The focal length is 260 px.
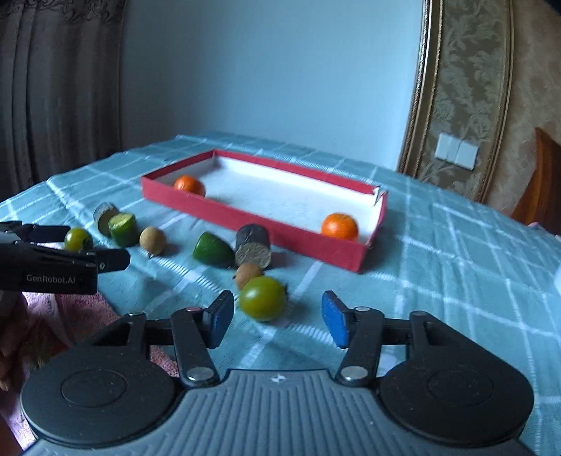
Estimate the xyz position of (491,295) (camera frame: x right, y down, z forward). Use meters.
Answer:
(0.269, 0.078, 0.242)

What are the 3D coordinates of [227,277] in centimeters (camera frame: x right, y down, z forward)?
(-4.6, 4.0, 23.5)

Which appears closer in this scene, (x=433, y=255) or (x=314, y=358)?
(x=314, y=358)

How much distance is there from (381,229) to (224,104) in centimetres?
83.2

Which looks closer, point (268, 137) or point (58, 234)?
point (58, 234)

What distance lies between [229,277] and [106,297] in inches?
4.61

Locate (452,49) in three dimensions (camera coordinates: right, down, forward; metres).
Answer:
(0.602, -0.635, 0.579)

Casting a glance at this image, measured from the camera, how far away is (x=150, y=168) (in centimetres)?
46.2

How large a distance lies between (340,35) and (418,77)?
309mm

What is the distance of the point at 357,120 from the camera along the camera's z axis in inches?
33.64

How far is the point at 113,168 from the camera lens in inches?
18.22

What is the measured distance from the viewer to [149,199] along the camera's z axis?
0.35 metres

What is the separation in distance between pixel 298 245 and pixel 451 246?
0.832 ft

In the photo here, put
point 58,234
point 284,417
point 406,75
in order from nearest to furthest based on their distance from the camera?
1. point 284,417
2. point 58,234
3. point 406,75

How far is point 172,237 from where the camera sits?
0.28m

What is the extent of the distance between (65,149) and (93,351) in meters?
1.17

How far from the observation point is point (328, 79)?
2.645ft

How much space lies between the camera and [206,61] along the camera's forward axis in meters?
0.84

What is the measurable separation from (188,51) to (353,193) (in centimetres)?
92.6

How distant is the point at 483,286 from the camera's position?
257 mm

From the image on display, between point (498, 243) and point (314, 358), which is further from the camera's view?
point (498, 243)

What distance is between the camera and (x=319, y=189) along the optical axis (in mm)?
427

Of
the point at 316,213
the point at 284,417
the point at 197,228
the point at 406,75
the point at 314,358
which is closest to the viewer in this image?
the point at 284,417
